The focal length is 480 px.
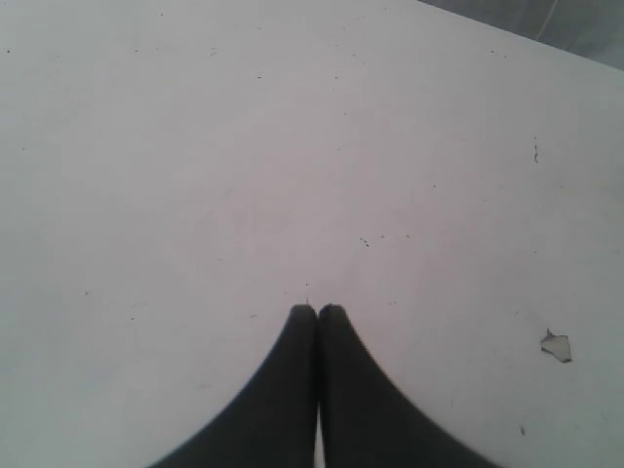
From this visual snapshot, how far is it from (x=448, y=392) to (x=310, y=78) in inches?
12.38

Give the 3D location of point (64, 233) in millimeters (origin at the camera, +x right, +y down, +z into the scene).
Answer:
(-153, 13, 302)

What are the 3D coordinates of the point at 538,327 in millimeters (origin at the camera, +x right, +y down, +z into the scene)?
(154, 77, 327)

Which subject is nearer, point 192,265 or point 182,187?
point 192,265

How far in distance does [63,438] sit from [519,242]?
1.074ft

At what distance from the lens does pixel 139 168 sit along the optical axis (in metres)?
0.35

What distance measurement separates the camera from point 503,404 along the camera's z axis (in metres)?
0.28

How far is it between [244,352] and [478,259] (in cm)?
18.8

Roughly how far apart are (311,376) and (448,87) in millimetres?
477

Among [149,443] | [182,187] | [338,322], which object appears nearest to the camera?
[338,322]

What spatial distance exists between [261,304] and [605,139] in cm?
41.4

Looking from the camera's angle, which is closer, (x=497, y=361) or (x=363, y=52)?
(x=497, y=361)

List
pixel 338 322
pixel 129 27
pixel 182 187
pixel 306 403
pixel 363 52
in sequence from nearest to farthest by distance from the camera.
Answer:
pixel 306 403, pixel 338 322, pixel 182 187, pixel 129 27, pixel 363 52

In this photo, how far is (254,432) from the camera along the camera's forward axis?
0.07 m

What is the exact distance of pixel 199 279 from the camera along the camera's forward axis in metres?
0.30

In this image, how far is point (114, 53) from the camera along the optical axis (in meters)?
0.44

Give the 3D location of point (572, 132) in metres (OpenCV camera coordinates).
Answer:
(0.270, -0.082, 0.498)

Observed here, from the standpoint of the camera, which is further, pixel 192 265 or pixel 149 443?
pixel 192 265

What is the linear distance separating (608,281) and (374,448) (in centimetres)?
37.7

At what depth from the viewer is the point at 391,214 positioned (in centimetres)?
36.9

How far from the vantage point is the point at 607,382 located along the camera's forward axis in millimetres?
308

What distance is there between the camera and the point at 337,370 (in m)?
0.09

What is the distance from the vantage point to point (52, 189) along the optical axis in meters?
0.32
